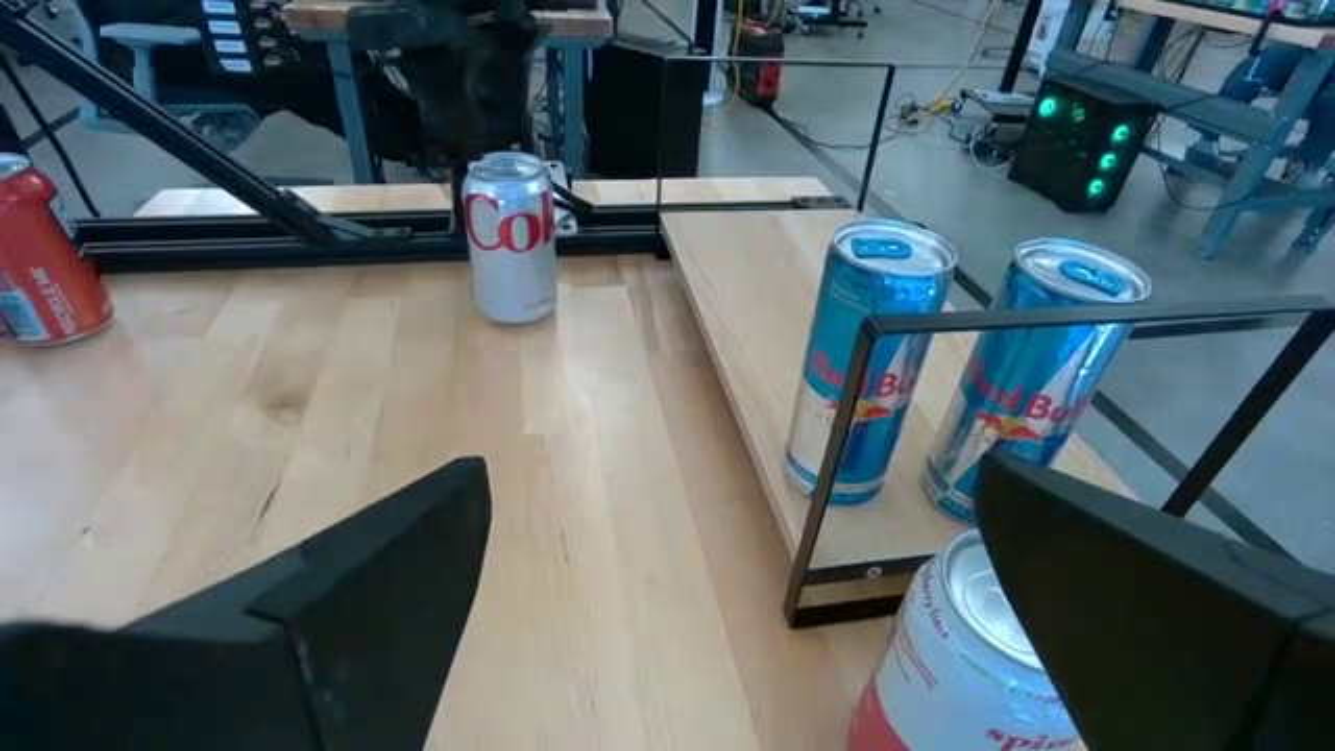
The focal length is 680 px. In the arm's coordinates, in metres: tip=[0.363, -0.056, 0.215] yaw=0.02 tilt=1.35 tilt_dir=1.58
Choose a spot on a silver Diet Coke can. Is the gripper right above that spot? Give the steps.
Silver Diet Coke can: pixel (507, 184)
Going straight down, the gripper lands: below the picture
Offset right in the picture ≈ -0.119 m
Offset up in the picture ≈ 0.387 m
Picture right, in the arm's axes = (cos(yaw), sin(yaw)) = (cos(0.02), sin(0.02)) = (1.000, 0.020)
Picture up, in the arm's axes = (-sin(yaw), cos(yaw)) = (-0.020, 1.000)
Move = offset right × picture right + offset up × picture up = -0.119 × (1.000, 0.020) + 0.387 × (-0.020, 1.000) = (-0.127, 0.385) m
Goal = tip + move = (0.363, -0.056) + (-0.127, 0.385) = (0.236, 0.329) m
Distance to move = √((-0.127)² + 0.385²) = 0.405 m
Lined up (within 0.02 m)? 0.405 ≥ 0.02, so no
